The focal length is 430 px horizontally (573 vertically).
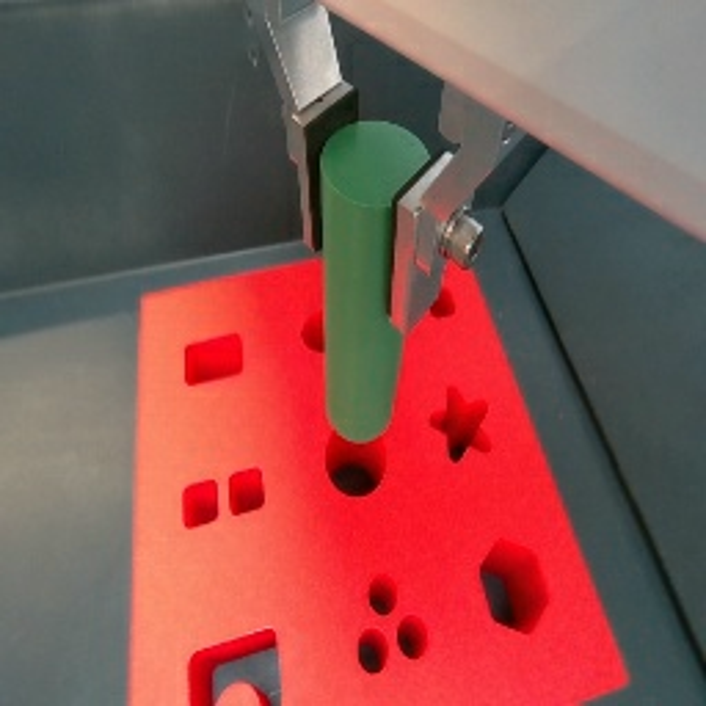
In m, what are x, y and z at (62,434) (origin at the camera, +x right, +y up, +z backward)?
(-0.199, -0.043, -0.299)

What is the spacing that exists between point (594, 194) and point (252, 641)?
0.342 m

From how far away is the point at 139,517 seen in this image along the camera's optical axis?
227mm

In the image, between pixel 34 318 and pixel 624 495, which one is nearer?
pixel 624 495

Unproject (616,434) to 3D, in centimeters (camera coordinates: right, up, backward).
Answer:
(19.0, -4.3, -29.9)

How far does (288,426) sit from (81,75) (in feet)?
0.737

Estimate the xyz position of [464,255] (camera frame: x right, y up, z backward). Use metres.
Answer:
(0.031, 0.019, -0.111)

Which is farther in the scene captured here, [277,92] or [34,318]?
[34,318]

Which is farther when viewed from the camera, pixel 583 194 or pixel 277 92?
pixel 583 194

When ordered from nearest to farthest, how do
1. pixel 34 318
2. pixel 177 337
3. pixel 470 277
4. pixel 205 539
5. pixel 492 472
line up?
pixel 205 539 < pixel 492 472 < pixel 177 337 < pixel 470 277 < pixel 34 318

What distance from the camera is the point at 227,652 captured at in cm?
22.0

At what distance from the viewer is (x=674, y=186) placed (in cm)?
6.2

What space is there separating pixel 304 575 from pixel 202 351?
0.129m

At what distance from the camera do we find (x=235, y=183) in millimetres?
345

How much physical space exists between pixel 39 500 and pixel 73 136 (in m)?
0.189

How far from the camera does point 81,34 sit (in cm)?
27.3

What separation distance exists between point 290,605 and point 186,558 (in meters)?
0.057

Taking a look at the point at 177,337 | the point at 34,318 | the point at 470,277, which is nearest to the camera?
the point at 177,337

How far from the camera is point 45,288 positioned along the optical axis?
0.352 meters

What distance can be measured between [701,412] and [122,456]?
378 millimetres

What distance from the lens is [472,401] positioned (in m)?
0.264

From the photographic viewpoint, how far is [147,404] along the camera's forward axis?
0.837ft

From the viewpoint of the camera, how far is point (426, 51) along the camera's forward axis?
3.05 inches
